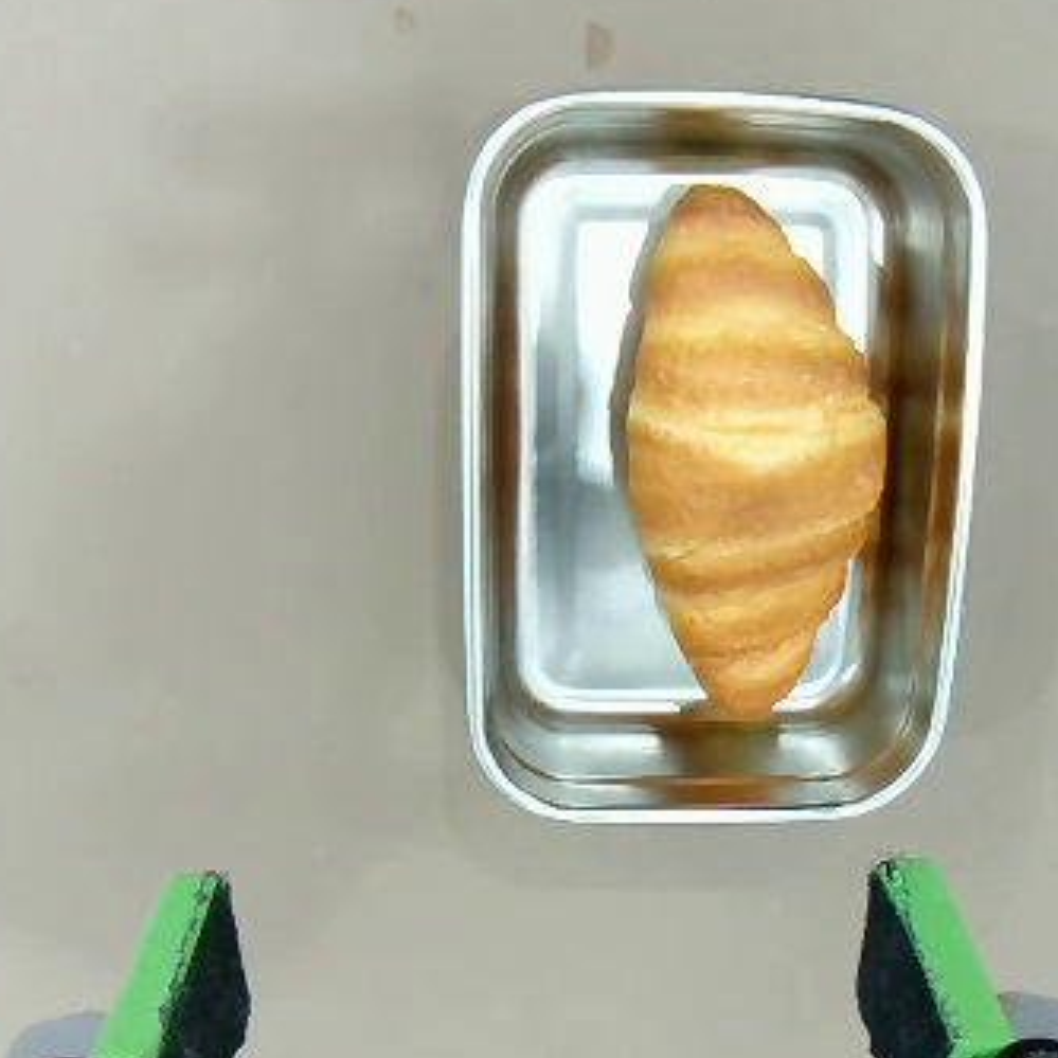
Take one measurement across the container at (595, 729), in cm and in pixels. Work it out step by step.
True size ~ 13.1 cm
Opposite edges: (462, 457), (973, 457)
Size in pixels = 973 - 462 = 511 px
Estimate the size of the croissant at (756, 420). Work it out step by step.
True size ~ 14.0 cm
Opposite edges: (756, 208), (756, 716)
Size in pixels = 716 - 208 = 508 px
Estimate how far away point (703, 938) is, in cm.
37.2
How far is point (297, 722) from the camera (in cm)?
35.3
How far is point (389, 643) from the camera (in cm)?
34.5
